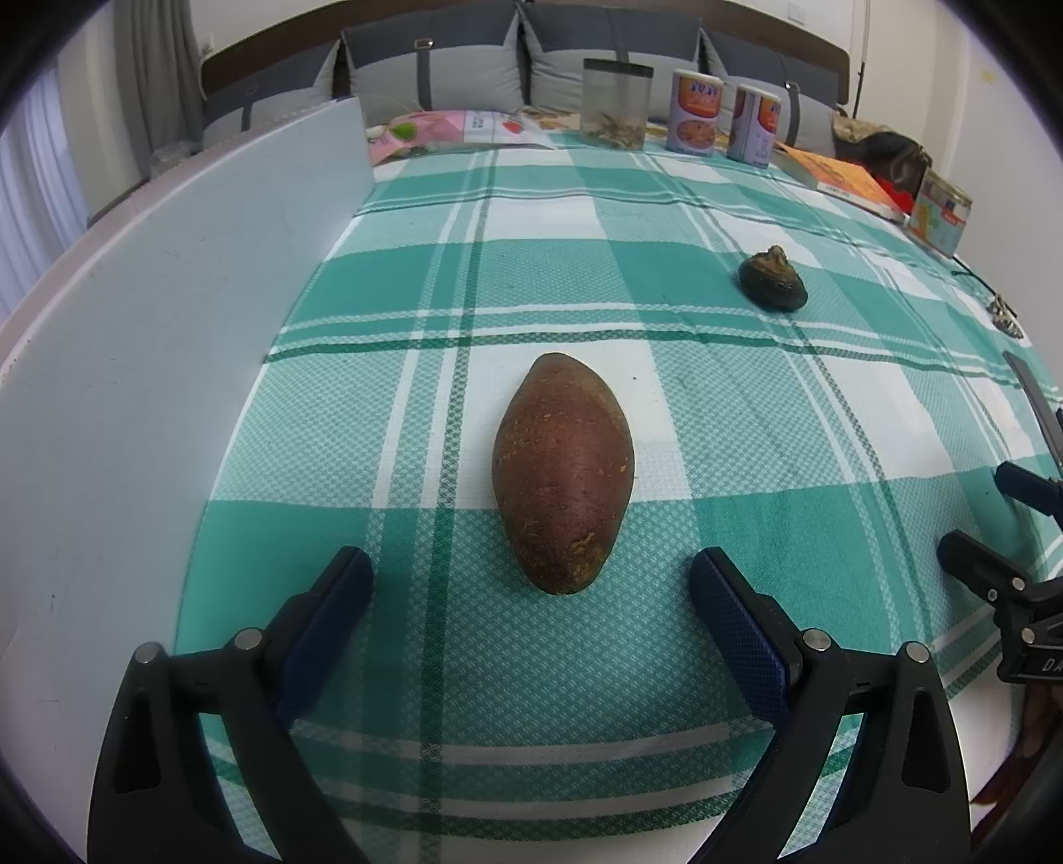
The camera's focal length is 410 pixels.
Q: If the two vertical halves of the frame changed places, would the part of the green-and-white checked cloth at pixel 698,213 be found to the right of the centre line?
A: no
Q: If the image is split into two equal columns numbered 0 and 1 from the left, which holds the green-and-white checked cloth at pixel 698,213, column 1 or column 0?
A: column 1
